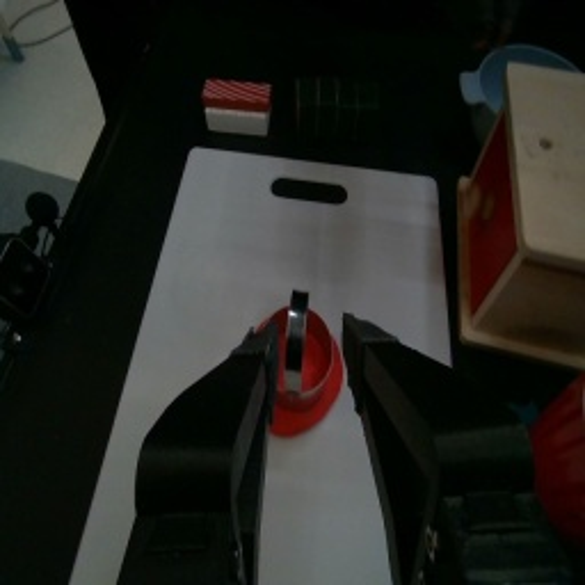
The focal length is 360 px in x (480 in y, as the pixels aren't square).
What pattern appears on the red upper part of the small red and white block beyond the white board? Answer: Diagonal light stripes
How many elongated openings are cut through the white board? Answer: One
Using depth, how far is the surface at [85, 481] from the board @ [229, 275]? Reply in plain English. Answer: approx 16.9 cm
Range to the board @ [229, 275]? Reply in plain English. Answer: Estimated at 33.8 cm.
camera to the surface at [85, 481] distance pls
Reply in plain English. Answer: Maybe 26.7 cm.
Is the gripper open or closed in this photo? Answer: Open
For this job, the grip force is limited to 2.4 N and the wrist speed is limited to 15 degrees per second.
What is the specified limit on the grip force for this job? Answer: 2.4 N
